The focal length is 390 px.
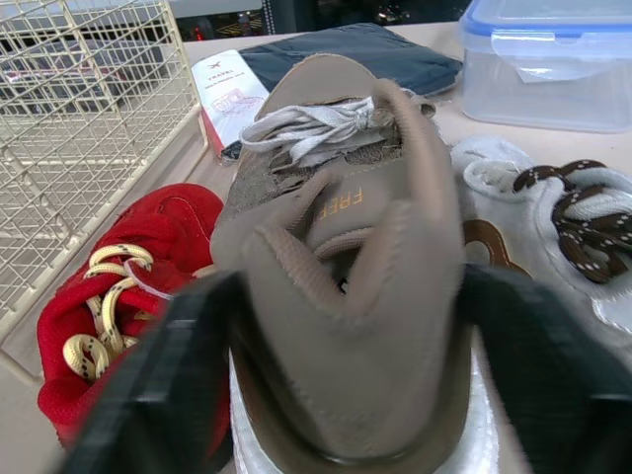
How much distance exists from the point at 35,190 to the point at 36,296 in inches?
1.91

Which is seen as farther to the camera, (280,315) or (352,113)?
(352,113)

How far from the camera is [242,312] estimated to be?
87 millimetres

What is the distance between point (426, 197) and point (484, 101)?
0.789ft

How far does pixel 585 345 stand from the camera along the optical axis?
62 millimetres

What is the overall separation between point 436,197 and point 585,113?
9.78 inches

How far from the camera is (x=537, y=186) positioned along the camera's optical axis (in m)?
0.132

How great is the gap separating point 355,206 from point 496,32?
0.214m

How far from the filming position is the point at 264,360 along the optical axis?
3.34 inches

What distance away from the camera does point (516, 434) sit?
0.231 ft

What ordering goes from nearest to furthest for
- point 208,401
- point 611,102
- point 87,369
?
point 208,401, point 87,369, point 611,102

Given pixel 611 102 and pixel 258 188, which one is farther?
pixel 611 102

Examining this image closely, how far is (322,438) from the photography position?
0.264 feet

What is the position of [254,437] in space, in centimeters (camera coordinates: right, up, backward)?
(-1.6, -5.2, -10.0)

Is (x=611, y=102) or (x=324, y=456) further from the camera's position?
(x=611, y=102)

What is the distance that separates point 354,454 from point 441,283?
0.040 meters

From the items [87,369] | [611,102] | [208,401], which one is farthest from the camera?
[611,102]

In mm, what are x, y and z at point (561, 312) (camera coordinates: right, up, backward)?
(44, -13, -67)

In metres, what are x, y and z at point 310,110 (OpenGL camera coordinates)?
(-0.002, 0.045, -0.132)

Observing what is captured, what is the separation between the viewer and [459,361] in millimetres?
85

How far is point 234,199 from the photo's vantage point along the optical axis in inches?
5.93

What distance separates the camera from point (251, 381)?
0.088 meters

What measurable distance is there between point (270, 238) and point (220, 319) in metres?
0.020
